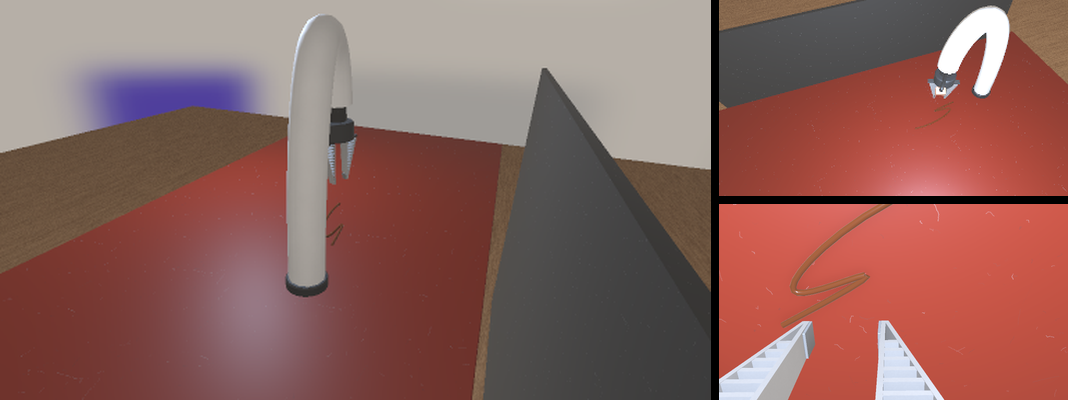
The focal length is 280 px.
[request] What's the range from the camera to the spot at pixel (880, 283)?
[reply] 0.292 metres
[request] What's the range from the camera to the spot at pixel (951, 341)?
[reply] 0.326 metres
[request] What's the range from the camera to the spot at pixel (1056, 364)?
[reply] 0.348 metres
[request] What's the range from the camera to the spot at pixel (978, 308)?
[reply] 0.310 metres
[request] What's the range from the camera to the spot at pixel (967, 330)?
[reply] 0.321 metres
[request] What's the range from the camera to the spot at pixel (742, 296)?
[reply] 0.291 metres
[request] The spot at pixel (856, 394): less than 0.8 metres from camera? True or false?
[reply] true
